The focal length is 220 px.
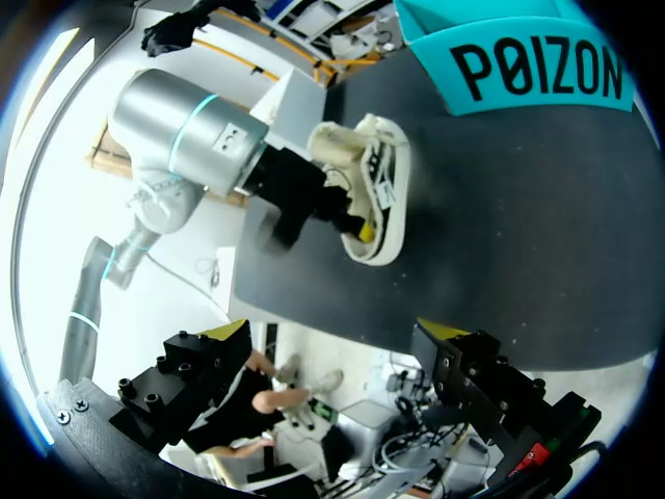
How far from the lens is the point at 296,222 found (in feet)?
0.768

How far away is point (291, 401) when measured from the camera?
105.3 cm

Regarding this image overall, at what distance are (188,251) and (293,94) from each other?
1.274 m

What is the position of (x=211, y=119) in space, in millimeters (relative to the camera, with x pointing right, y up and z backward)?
(-112, 117, -156)

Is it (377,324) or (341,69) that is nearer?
(377,324)

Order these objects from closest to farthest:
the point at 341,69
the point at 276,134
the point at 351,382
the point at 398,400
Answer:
1. the point at 276,134
2. the point at 398,400
3. the point at 351,382
4. the point at 341,69

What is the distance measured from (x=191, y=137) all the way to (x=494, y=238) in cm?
34.2

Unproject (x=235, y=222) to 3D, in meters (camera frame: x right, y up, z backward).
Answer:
(-0.725, 0.172, -1.526)

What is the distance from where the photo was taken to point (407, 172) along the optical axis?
12.52 inches

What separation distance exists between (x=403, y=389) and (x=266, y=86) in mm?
2367

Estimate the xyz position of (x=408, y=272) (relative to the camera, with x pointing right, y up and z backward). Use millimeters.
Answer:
(105, -37, -293)

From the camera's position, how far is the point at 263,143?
0.659ft

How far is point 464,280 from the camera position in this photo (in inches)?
9.20

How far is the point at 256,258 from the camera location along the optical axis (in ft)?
2.125

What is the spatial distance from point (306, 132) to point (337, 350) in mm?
1232

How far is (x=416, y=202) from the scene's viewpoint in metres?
0.306

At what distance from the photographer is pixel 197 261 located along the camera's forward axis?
52.61 inches

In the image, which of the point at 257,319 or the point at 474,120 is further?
the point at 257,319

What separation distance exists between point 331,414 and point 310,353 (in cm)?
48.2

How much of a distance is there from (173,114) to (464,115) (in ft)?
1.269

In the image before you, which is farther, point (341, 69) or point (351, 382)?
point (341, 69)

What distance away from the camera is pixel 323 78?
1.842 meters

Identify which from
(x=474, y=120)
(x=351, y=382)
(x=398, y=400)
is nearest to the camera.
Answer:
(x=474, y=120)
